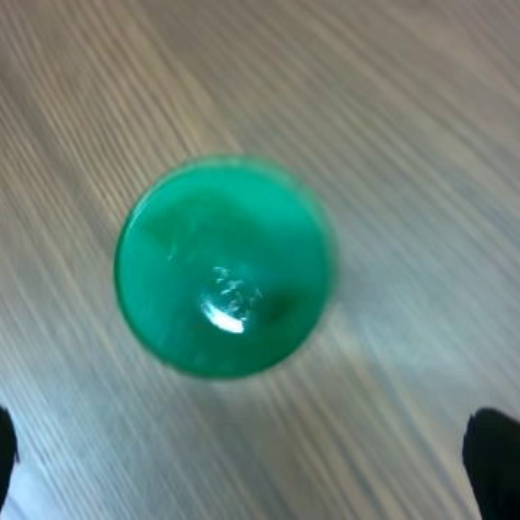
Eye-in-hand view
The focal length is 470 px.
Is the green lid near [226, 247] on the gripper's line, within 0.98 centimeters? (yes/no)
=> No
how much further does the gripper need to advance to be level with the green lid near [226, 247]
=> About 2 inches
